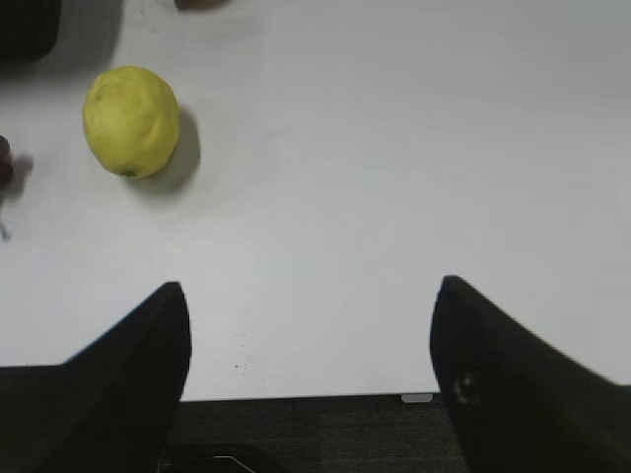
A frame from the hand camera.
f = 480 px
camera range to the spot at pixel (377, 390) ... 29 cm
estimated depth of the spot at pixel (291, 333) ... 31 cm
point-to-point distance the spot at pixel (463, 127)–the spot at pixel (272, 213) ... 15 cm
3D dist the spot at pixel (526, 406) to the spot at pixel (291, 333) ... 24 cm
